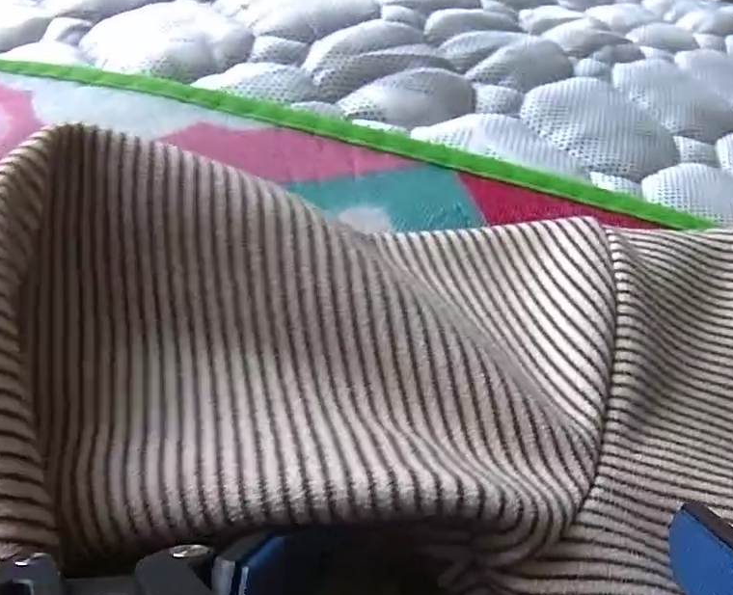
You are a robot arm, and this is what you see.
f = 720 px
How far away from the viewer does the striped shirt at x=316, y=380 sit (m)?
0.155 meters, roughly.
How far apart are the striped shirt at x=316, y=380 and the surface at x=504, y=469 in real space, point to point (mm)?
The distance is about 45 millimeters.
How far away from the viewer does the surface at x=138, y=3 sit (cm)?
Around 32.6 centimeters.
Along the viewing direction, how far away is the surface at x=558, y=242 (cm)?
Looks like 20.6 centimeters.
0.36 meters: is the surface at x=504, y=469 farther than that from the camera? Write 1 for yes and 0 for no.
0
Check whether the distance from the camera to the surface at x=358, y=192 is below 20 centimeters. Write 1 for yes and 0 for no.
0
